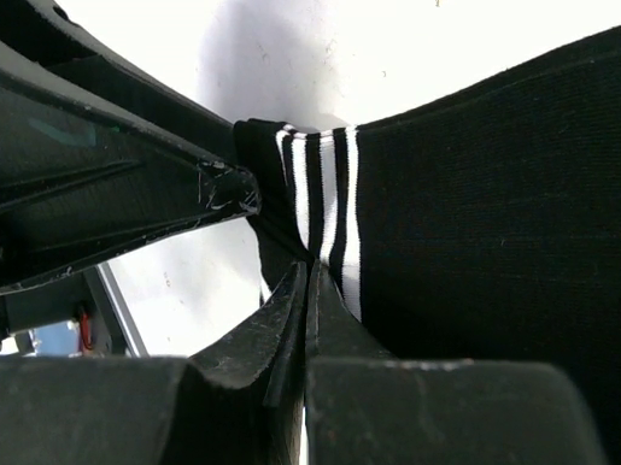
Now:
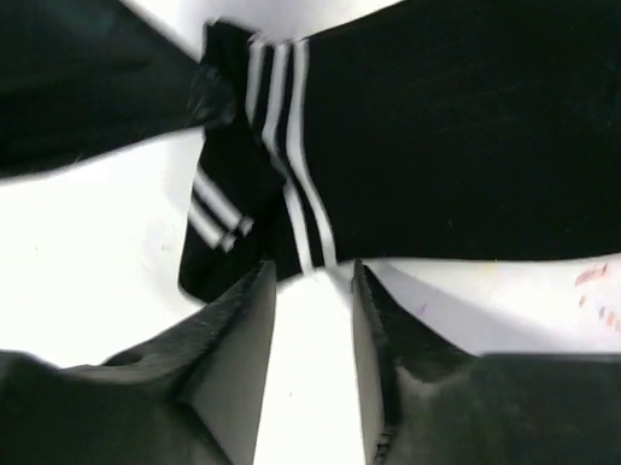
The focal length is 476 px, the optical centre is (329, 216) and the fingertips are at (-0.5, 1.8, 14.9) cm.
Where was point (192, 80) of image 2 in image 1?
[197, 175]
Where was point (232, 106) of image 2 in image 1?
[253, 197]
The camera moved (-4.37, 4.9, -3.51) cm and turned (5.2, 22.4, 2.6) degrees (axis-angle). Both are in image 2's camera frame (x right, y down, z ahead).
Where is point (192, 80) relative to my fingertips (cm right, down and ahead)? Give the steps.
Same point in image 1: (197, 175)
Lens distortion: small
With the camera's turn undone = (197, 175) rotated by (-5.2, -22.4, -2.6) degrees = (-42, 227)
Disparity in x = -42 - 192 = -234 px
Pixels from centre = -42 - 329 = -371 px
Depth = (focal length × move right - pixels from centre × move ahead) / disparity = (476 × (-4.37) - (-371) × (-3.51)) / (-234) = (-2080.12 - 1302.21) / (-234) = -3382.33 / (-234) = 14.5 cm
Right of the camera = (x - centre x) × depth / focal length = (192 - 329) × 14.5 / 476 = -4.2 cm
Down from the camera = (y - centre y) × depth / focal length = (80 - 216) × 14.5 / 476 = -4.1 cm
From the fingertips = (right, down, depth) - fingertips = (-4.2, -4.1, 14.5) - (-0.5, 1.8, 14.9) = (-3.7, -5.9, -0.4) cm
Would the fingertips close on that exact spot? no
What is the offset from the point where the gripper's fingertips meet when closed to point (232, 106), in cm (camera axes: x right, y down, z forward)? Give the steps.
Same point in image 1: (253, 197)
Lens distortion: small
With the camera's turn undone = (253, 197) rotated by (-5.2, -22.4, -2.6) degrees = (37, 250)
Disparity in x = 37 - 232 = -195 px
Pixels from centre = 37 - 329 = -292 px
Depth = (focal length × move right - pixels from centre × move ahead) / disparity = (476 × (-4.37) - (-292) × (-3.51)) / (-195) = (-2080.12 - 1024.92) / (-195) = -3105.04 / (-195) = 15.9 cm
Right of the camera = (x - centre x) × depth / focal length = (232 - 329) × 15.9 / 476 = -3.2 cm
Down from the camera = (y - centre y) × depth / focal length = (106 - 216) × 15.9 / 476 = -3.7 cm
From the fingertips = (right, down, depth) - fingertips = (-3.2, -3.7, 15.9) - (-0.5, 1.8, 14.9) = (-2.7, -5.5, 1.0) cm
Would the fingertips close on that exact spot? no
